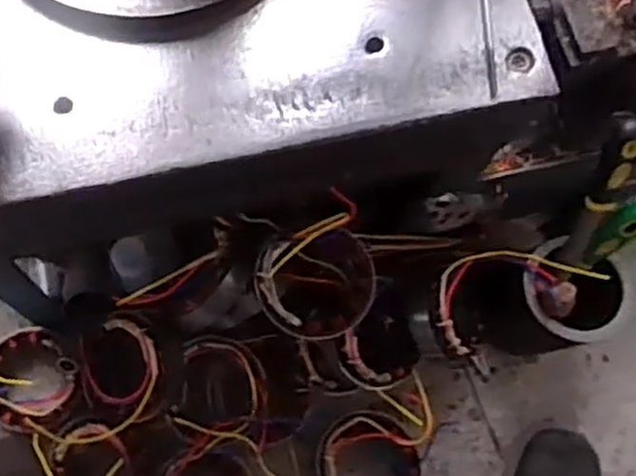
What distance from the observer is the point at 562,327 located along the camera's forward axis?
81.1 centimetres

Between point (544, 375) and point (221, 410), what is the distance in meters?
0.393

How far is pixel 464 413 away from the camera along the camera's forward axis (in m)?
0.924

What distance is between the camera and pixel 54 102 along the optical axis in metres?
0.490

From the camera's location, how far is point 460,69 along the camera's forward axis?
54.7cm

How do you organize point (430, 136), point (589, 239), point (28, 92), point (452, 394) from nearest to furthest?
point (28, 92), point (430, 136), point (589, 239), point (452, 394)

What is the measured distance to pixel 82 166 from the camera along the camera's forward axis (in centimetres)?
48.2

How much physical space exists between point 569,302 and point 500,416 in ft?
0.771

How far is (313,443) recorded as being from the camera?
88.5 centimetres

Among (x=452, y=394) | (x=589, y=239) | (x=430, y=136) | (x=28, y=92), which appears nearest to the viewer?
(x=28, y=92)

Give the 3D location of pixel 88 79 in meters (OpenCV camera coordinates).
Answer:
(-0.162, -0.112, 0.499)

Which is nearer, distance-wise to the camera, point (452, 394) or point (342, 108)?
point (342, 108)

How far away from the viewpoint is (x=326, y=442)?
85.9 cm

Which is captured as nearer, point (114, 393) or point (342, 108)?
point (342, 108)

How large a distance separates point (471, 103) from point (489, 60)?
3.8cm

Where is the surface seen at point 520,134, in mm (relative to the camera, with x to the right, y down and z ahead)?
(183, -97, 722)

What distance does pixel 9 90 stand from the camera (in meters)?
0.489

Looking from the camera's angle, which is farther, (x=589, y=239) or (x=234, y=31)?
(x=589, y=239)

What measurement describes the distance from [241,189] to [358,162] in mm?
138

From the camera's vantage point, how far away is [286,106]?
51.6cm

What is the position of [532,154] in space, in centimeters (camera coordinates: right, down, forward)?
(19.7, -8.0, 74.1)

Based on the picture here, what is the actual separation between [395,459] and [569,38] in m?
0.504

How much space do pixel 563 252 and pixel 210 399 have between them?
41.4 centimetres
